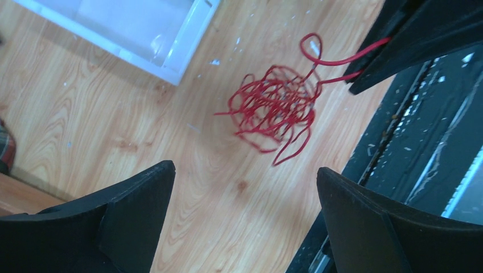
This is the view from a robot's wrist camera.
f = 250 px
Would the plaid cloth near x=7, y=142 be too far for the gripper if its fingertips can move just 0.2 meters? (yes/no) -> Yes
In the photo, is the white bin near x=150, y=30 further right or further left than the plaid cloth near x=7, y=142? -> right
Up or down: where is the white bin near x=150, y=30 in the image relative to the plaid cloth near x=7, y=142? -> up
